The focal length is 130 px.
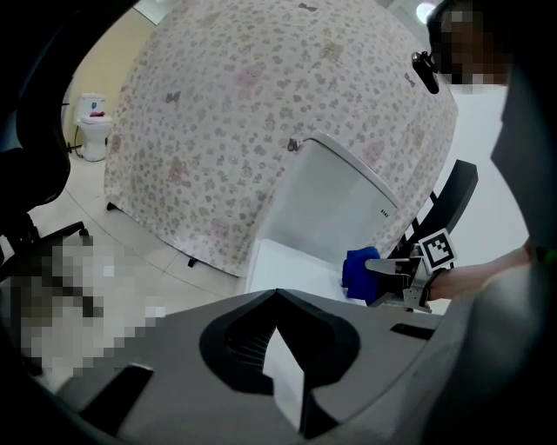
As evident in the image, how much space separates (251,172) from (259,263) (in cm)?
37.2

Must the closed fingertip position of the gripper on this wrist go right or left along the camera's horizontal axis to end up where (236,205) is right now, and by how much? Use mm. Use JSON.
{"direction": "left", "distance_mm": 195}

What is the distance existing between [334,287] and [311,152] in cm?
33.7

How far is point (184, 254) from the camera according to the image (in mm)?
591

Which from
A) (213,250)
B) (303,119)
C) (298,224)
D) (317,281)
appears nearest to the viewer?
(317,281)

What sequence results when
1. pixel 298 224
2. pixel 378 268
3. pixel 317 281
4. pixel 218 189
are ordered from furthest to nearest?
pixel 218 189 → pixel 298 224 → pixel 317 281 → pixel 378 268

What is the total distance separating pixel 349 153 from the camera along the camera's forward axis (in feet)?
0.856

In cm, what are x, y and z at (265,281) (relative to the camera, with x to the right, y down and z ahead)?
(-2.7, 11.4, 23.4)

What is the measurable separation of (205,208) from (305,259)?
0.494 m

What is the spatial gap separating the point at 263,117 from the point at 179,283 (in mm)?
765

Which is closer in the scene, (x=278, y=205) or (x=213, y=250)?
(x=278, y=205)

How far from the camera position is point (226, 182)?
20.16 inches

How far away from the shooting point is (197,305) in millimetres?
443

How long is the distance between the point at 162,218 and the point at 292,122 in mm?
768

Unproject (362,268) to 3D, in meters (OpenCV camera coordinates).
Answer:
(0.199, 0.113, 0.275)

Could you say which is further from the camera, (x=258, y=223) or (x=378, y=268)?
(x=258, y=223)

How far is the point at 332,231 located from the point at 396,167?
0.537 metres

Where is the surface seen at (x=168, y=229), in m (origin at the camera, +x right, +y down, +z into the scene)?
(-0.594, 0.047, 0.581)

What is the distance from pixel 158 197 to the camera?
52.1 centimetres

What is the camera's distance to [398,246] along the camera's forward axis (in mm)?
692

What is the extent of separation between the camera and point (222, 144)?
0.448m

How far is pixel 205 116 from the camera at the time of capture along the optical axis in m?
0.392

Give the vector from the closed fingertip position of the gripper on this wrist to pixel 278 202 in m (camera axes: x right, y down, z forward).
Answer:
(-0.011, -0.100, 0.222)

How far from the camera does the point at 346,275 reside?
0.983 ft

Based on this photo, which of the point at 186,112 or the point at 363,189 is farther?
the point at 186,112

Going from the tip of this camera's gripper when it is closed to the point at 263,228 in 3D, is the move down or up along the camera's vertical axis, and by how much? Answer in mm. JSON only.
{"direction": "up", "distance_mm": 34}

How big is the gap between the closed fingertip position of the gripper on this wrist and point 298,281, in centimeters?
18.3
